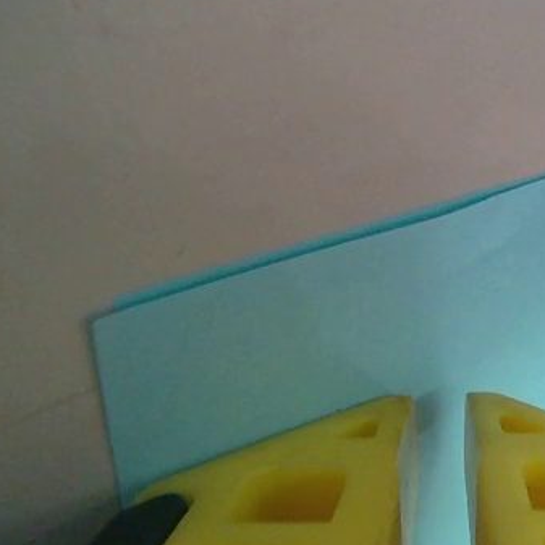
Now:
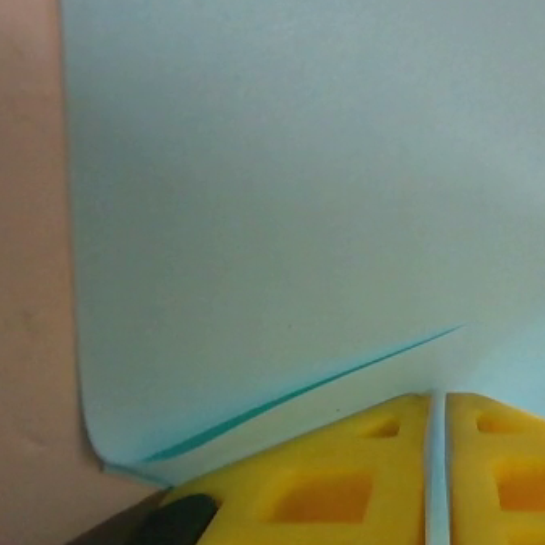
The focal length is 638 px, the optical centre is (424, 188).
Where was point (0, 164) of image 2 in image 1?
out of view
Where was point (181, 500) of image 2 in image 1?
on the gripper
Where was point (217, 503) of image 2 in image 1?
on the gripper
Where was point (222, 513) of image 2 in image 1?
on the gripper
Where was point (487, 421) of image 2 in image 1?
on the gripper
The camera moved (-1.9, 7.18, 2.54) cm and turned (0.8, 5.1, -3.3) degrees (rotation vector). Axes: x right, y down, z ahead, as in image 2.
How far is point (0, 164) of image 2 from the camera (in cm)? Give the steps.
Match in image 1: out of view, so can't triangulate
Depth by eye: about 4.5 cm
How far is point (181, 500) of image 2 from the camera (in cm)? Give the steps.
Match in image 1: it moves with the camera, so can't triangulate
Depth by eye: about 6.3 cm
